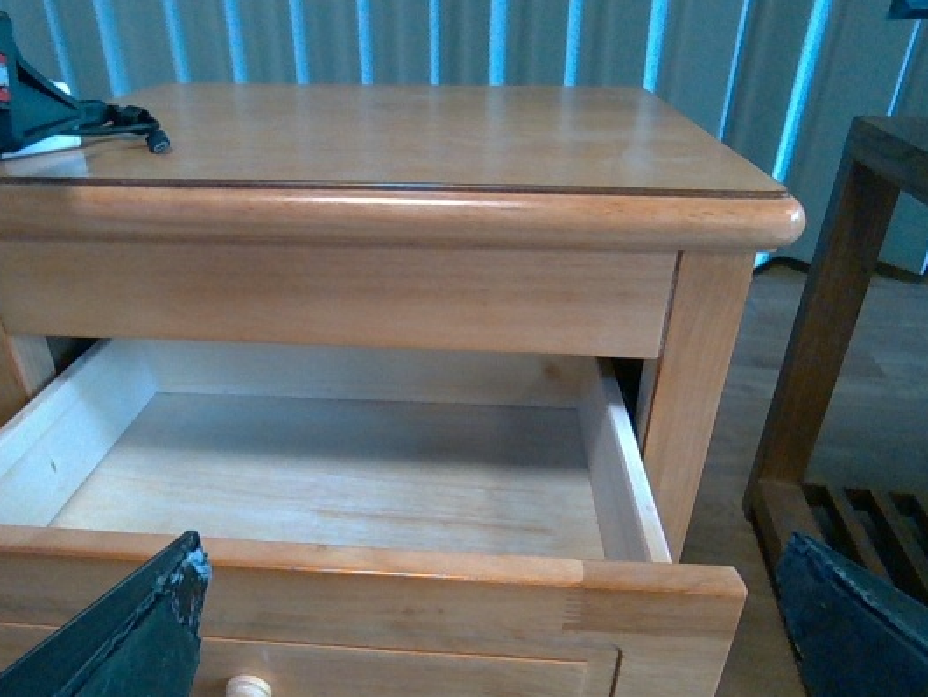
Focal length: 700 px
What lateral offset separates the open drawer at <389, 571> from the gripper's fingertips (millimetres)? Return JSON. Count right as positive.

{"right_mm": -20}

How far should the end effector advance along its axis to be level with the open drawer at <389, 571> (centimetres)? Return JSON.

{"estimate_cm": 10.5}

